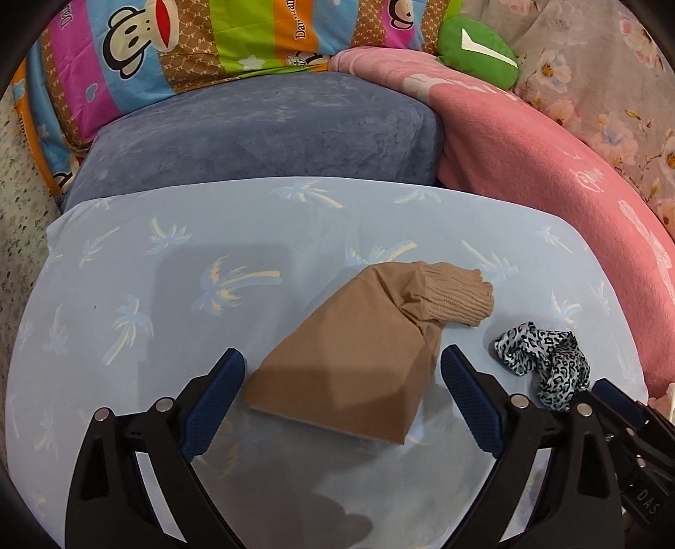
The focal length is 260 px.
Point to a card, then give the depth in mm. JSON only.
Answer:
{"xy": [350, 363], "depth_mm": 106}

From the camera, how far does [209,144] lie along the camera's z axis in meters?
0.273

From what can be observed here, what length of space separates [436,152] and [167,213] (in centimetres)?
52.0

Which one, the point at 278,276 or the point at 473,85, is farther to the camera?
the point at 473,85

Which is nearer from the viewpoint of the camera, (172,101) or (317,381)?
(317,381)

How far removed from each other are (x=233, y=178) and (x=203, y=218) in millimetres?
150

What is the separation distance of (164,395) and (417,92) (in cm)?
62.5

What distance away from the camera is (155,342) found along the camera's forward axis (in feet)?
0.384

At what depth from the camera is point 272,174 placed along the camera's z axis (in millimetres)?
334

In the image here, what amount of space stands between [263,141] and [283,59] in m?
0.450

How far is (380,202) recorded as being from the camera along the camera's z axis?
0.199m

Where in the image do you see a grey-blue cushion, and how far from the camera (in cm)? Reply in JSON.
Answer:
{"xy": [262, 135], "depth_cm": 30.7}

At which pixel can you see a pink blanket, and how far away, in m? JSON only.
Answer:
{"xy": [527, 169], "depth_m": 0.318}

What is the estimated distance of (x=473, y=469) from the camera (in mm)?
91

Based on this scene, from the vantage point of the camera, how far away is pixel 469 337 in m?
0.136

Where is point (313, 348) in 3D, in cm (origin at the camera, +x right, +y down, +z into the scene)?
(-1.3, 3.1, 10.7)

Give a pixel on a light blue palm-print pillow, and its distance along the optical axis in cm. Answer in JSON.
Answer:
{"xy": [169, 262], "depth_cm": 15.0}

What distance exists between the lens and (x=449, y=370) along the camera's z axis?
0.102 metres

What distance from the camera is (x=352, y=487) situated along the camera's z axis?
3.41 inches

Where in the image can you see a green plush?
(477,51)

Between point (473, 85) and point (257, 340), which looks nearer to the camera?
point (257, 340)

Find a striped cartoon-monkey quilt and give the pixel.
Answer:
(169, 47)

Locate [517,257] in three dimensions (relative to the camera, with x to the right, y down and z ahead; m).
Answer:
(0.146, -0.015, 0.182)
